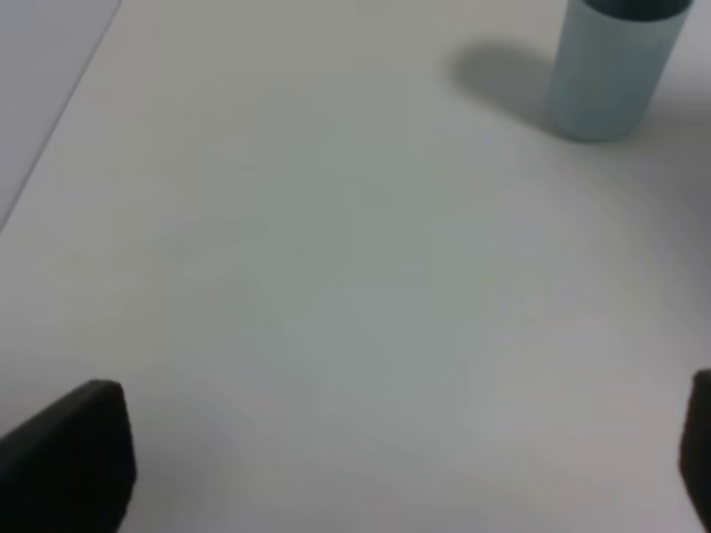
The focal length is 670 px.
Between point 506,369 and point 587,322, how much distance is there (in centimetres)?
5.2

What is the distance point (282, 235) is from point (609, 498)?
22.0cm

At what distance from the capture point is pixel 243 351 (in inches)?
13.99

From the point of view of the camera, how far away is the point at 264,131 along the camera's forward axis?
45.6cm

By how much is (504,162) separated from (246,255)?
0.17 m

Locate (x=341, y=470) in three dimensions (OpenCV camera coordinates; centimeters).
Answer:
(-0.6, 9.6, 31.4)

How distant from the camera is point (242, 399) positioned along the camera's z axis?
1.111 feet

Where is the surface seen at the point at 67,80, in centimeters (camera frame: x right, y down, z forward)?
(-20.6, -13.1, 49.1)

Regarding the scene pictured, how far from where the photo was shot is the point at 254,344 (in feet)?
1.17

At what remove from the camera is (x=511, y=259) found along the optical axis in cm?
38.2

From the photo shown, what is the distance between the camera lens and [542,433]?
0.32 meters

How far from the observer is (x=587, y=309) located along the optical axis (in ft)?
1.18

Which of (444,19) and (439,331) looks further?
(444,19)

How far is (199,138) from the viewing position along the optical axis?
0.46 metres

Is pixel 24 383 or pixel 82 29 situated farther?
pixel 82 29

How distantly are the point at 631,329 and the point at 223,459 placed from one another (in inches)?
8.45

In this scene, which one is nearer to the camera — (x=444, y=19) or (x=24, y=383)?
(x=24, y=383)

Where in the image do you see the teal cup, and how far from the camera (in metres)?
(613,67), 0.372 metres
